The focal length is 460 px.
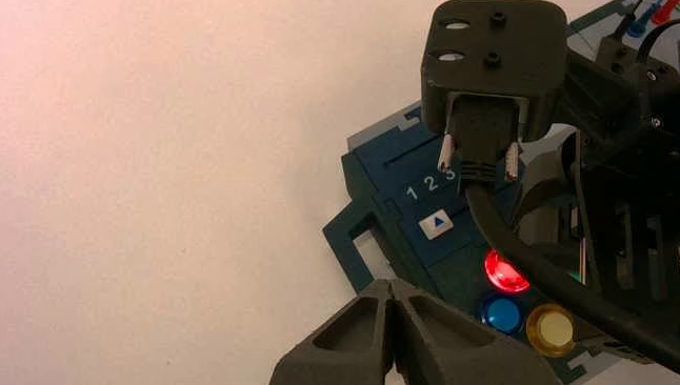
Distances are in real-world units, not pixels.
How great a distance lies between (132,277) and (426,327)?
1.183 ft

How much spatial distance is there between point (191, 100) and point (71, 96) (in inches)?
4.79

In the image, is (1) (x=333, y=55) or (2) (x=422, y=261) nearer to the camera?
(2) (x=422, y=261)

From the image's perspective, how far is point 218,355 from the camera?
37.2 cm

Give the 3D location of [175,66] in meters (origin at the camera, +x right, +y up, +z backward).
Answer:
(-0.163, 0.124, -0.466)

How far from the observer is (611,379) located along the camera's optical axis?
34.1cm

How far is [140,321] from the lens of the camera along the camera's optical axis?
1.265 feet

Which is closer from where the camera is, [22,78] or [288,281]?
[288,281]

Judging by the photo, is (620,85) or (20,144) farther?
(20,144)

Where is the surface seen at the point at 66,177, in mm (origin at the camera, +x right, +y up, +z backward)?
(-254, 14, -435)

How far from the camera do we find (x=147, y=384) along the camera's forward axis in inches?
14.49

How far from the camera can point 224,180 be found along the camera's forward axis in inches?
16.61

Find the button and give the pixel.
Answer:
(504, 271)

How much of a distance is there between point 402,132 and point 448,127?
0.601 ft

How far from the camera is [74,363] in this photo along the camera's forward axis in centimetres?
37.8

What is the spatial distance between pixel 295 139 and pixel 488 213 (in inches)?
12.39

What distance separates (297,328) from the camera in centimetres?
37.4

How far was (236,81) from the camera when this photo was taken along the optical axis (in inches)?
17.92
